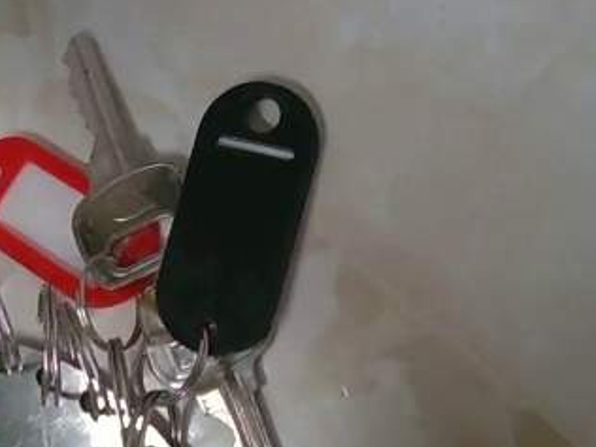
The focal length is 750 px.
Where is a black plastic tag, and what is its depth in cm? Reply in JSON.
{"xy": [221, 281], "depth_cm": 13.0}
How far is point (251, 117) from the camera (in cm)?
13.2
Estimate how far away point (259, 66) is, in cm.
13.5
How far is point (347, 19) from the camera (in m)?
0.13
